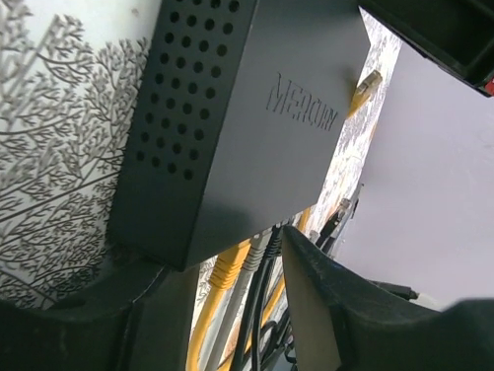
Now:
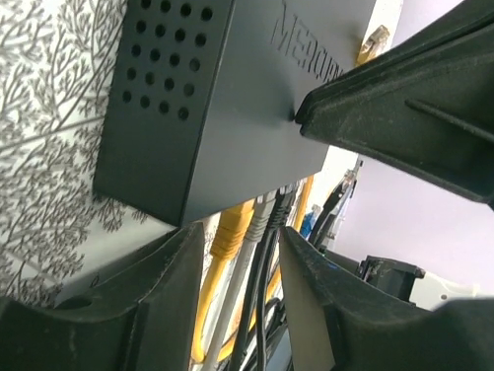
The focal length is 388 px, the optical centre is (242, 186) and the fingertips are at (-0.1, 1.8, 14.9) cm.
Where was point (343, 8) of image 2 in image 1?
[337, 59]
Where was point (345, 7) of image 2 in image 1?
[339, 57]
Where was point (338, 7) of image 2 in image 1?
[332, 60]
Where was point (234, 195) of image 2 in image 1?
[232, 238]
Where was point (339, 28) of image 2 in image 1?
[333, 76]
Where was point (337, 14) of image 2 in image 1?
[331, 66]
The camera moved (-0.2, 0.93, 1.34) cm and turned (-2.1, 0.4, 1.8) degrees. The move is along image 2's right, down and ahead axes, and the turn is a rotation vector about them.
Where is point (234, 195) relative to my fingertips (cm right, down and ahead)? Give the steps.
Match in image 1: (232, 238)
Lens distortion: small
Without the rotation = (232, 238) rotated by (2.1, -0.4, -1.8) degrees = (231, 224)
Parallax in y = 224 - 195 = 29 px
Pixels from centre = 224 - 186 = 38 px
Depth = (focal length · move down - pixels from centre · move ahead) / parallax = (388 · 0.93 - 38 · 1.34) / 29 = (360.84 - 50.92) / 29 = 309.92 / 29 = 10.7 cm
Right of the camera = (x - centre x) · depth / focal length = (234 - 242) · 10.7 / 388 = -0.2 cm
Down from the camera = (y - centre y) · depth / focal length = (195 - 186) · 10.7 / 388 = 0.2 cm
From the fingertips = (right, down, depth) - fingertips = (-0.2, 0.2, 10.7) - (-0.1, 1.8, 14.9) = (-0.1, -1.6, -4.2) cm
Between the fingers? no
